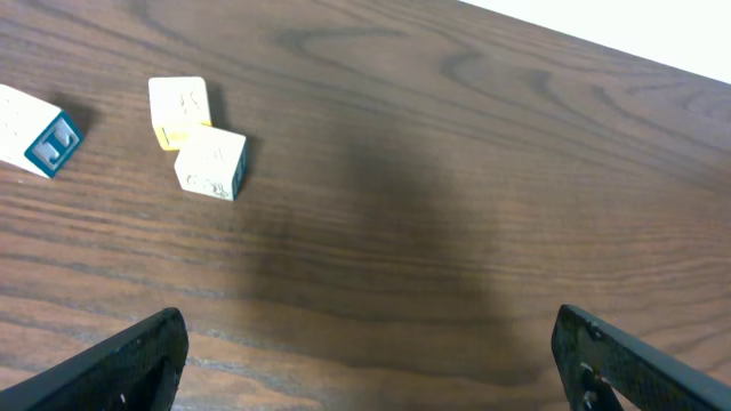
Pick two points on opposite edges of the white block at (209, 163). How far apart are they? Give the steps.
Physical size ~ 3.8 cm
Endpoints: (203, 193), (218, 129)
Apparent size = sqrt((218 - 203)**2 + (193 - 129)**2) = 66 px
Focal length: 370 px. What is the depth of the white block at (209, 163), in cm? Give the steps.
Distance from the camera = focal length * physical size / apparent size = 370 * 3.8 / 66 = 21.3 cm
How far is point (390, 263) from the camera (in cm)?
23.9
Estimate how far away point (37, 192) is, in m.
0.196
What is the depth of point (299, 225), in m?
0.231
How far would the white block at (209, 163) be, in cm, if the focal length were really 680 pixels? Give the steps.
Distance from the camera = focal length * physical size / apparent size = 680 * 3.8 / 66 = 39.2 cm
